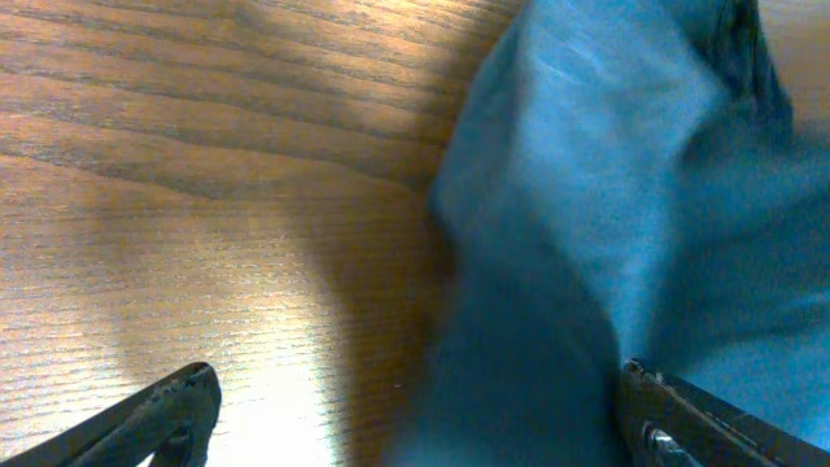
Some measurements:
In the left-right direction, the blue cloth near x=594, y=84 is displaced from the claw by 8 centimetres right.
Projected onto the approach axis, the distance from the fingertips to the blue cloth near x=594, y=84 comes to 14 centimetres.
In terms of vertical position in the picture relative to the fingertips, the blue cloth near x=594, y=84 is further up.
